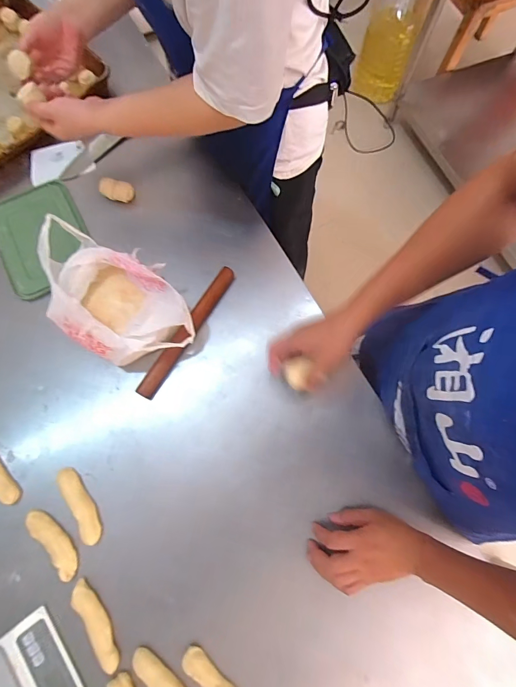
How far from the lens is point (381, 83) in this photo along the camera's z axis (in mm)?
1662

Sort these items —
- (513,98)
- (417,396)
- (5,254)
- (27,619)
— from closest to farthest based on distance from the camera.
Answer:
(417,396)
(27,619)
(5,254)
(513,98)

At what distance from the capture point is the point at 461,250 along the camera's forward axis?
443 mm

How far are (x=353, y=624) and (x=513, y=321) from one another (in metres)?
0.500

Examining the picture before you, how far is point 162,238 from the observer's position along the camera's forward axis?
69.9 cm

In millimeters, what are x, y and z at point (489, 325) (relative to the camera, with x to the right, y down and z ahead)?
(231, -18, 349)

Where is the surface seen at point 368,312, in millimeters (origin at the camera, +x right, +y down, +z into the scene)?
(151, -42, 481)

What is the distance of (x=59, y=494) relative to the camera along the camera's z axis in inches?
21.84

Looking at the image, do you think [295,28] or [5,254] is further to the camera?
[5,254]

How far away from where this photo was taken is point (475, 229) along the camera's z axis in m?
0.424

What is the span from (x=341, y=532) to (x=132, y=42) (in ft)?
3.364

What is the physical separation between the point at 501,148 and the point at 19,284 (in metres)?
1.798

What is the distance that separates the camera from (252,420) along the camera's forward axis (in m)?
0.594

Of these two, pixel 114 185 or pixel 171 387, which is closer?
pixel 171 387

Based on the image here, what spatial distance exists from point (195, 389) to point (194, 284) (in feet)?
0.674

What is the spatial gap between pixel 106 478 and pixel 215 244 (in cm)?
46.5

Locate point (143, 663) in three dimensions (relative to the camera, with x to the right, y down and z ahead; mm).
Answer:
(-160, 451, 493)

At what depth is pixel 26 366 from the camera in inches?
24.72

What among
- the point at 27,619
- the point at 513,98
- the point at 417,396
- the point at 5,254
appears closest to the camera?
the point at 417,396

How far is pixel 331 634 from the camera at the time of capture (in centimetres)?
51.8

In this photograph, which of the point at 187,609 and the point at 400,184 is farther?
the point at 400,184

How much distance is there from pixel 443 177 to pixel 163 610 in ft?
5.748

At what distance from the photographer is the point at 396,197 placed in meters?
1.538
